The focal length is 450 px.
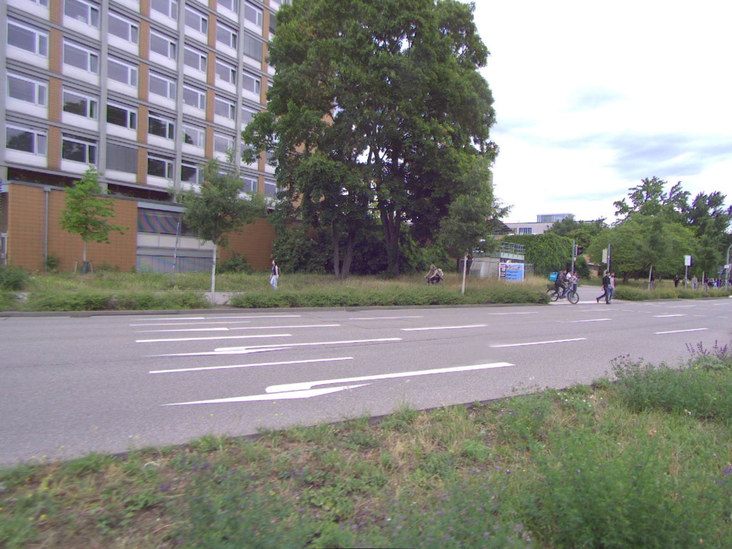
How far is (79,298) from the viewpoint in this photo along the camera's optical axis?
13576mm

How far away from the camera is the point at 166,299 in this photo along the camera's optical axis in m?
14.7

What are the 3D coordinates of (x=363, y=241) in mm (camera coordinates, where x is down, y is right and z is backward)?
(-2760, -230, -38871)

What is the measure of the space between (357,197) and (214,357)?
1962 cm

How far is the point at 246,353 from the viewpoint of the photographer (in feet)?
24.2

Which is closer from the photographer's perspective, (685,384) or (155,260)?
(685,384)

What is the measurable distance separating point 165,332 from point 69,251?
20555 mm

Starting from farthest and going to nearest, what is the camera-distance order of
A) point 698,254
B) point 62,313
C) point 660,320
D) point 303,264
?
point 698,254, point 303,264, point 660,320, point 62,313

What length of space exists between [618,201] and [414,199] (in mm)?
48161

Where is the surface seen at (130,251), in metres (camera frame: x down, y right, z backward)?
(-1.38, -14.72, -28.20)

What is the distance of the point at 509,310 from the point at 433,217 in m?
9.81

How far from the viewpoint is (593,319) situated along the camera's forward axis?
1485 cm

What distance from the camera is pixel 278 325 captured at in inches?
452

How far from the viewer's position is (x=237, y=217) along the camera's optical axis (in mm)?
15374

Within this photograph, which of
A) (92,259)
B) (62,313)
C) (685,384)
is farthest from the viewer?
(92,259)

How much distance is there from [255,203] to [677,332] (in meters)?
13.1

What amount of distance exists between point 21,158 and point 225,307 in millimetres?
29673

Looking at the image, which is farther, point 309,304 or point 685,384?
point 309,304

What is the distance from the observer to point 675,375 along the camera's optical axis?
4.94m

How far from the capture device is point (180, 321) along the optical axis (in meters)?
11.9

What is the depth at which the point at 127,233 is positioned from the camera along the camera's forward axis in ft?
91.9

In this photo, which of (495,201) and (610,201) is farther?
(610,201)

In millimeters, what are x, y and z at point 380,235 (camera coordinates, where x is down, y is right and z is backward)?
(-3136, 1215, -38156)
